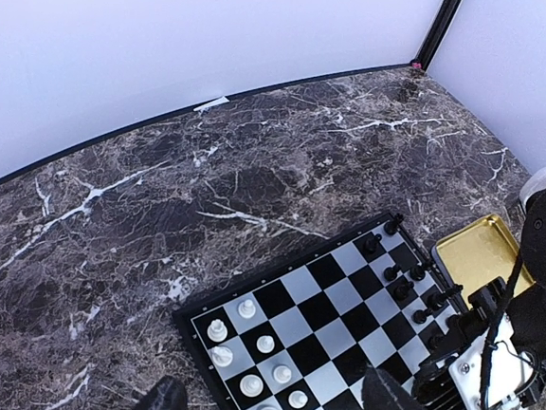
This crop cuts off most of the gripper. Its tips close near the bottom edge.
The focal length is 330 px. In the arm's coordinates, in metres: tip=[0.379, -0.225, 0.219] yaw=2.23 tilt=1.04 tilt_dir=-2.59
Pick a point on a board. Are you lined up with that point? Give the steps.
Board: pixel (329, 311)
Going straight down, the gripper lands at: (237, 407)
Offset right in the image ≈ 0.087 m
Offset up in the image ≈ 0.092 m
Image right, in the arm's axes = (cos(yaw), sin(yaw)) = (cos(2.23), sin(2.23)) = (-0.612, 0.790)
Image up, in the arm's axes = (-sin(yaw), cos(yaw)) = (-0.790, -0.612)
Move = offset right · image right + offset up · image up = 0.087 · (-0.612, 0.790) + 0.092 · (-0.790, -0.612) = (-0.126, 0.012) m
New position = tip + move = (0.379, -0.225) + (-0.126, 0.012) = (0.253, -0.213) m
Length of the move = √((-0.126)² + 0.012²) = 0.127 m
Lined up (within 0.02 m)? 0.127 ≥ 0.02, so no
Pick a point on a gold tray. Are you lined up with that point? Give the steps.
Gold tray: pixel (477, 254)
Going straight down, the gripper lands at: (237, 407)
Offset right in the image ≈ 0.328 m
Offset up in the image ≈ 0.171 m
Image right, in the arm's axes = (cos(yaw), sin(yaw)) = (cos(2.23), sin(2.23)) = (-0.612, 0.790)
Image up, in the arm's axes = (-sin(yaw), cos(yaw)) = (-0.790, -0.612)
Move = offset right · image right + offset up · image up = 0.328 · (-0.612, 0.790) + 0.171 · (-0.790, -0.612) = (-0.336, 0.154) m
New position = tip + move = (0.379, -0.225) + (-0.336, 0.154) = (0.043, -0.071) m
Length of the move = √((-0.336)² + 0.154²) = 0.370 m
Lined up (within 0.02 m)? 0.370 ≥ 0.02, so no
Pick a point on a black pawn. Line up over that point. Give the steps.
Black pawn: pixel (391, 228)
Going straight down, the gripper lands at: (237, 407)
Offset right in the image ≈ 0.173 m
Offset up in the image ≈ 0.191 m
Image right, in the arm's axes = (cos(yaw), sin(yaw)) = (cos(2.23), sin(2.23)) = (-0.612, 0.790)
Image up, in the arm's axes = (-sin(yaw), cos(yaw)) = (-0.790, -0.612)
Move = offset right · image right + offset up · image up = 0.173 · (-0.612, 0.790) + 0.191 · (-0.790, -0.612) = (-0.257, 0.020) m
New position = tip + move = (0.379, -0.225) + (-0.257, 0.020) = (0.122, -0.205) m
Length of the move = √((-0.257)² + 0.020²) = 0.258 m
Lined up before the move (within 0.02 m)? 0.258 ≥ 0.02, so no
